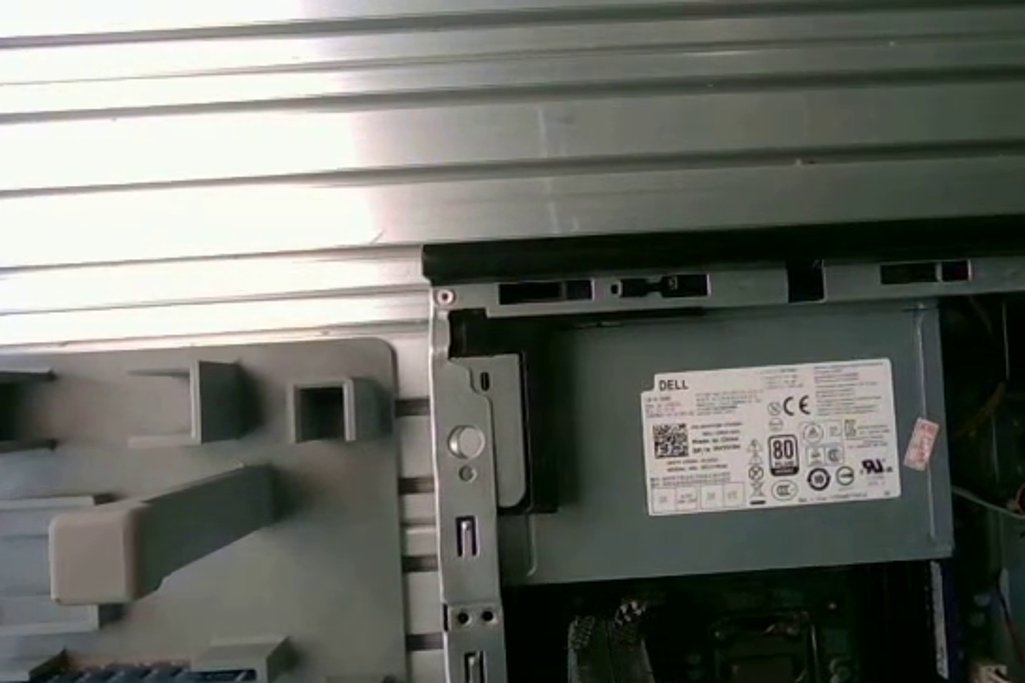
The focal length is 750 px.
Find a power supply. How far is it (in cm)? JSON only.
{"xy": [751, 465], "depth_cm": 22.5}
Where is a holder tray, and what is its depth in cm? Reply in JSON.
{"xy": [320, 557], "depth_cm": 37.2}
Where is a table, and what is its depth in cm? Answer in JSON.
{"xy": [527, 87], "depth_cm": 38.6}
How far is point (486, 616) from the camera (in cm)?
20.9
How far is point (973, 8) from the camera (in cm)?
39.1
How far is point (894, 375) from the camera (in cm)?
22.6
